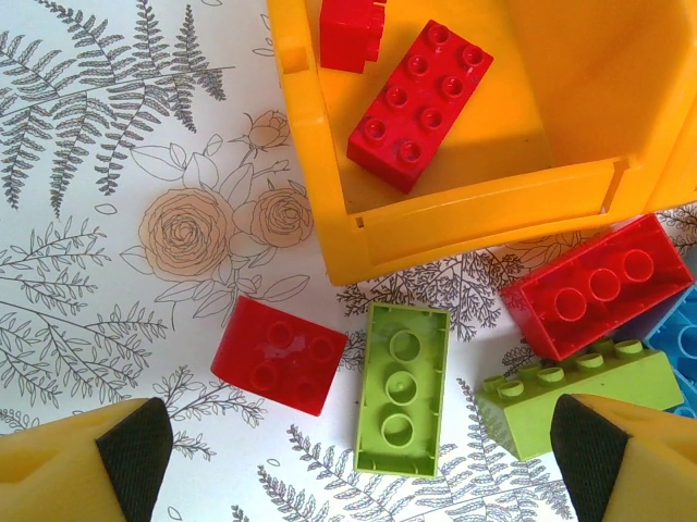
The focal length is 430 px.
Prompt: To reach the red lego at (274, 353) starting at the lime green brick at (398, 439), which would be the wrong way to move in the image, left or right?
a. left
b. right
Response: b

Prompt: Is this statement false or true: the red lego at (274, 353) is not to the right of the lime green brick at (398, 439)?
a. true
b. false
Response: a

